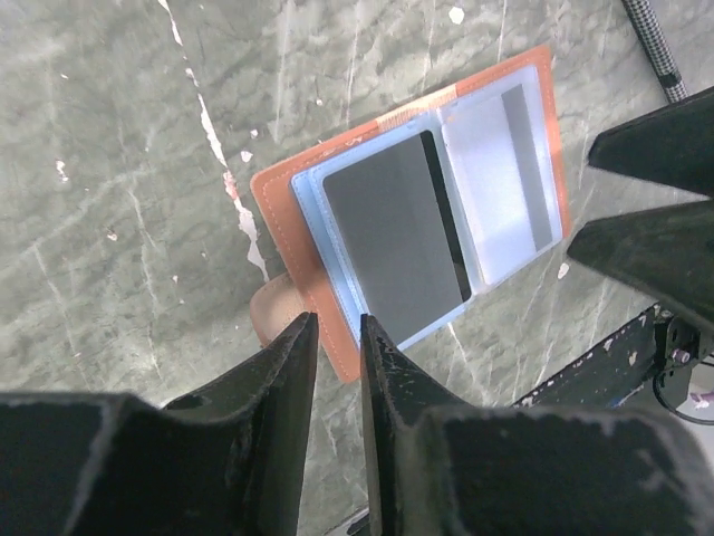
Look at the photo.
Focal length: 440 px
| the spot at pixel column 414, row 60 depth | 18.4 cm |
| distance the spot at pixel column 85, row 80 to the spot at pixel column 296, row 130 | 7.0 cm |
| the spot at pixel column 235, row 321 depth | 17.6 cm |
| nearest to cam (the spot at pixel column 437, row 53|the spot at pixel column 649, row 237) | the spot at pixel column 649, row 237 |
| depth at the spot at pixel column 85, row 80 | 13.3 cm |
| which farther the spot at pixel column 661, row 104 or the spot at pixel column 296, row 130 | the spot at pixel column 661, row 104 |
| distance from the spot at pixel column 414, row 60 to the spot at pixel column 235, row 321 | 13.1 cm |
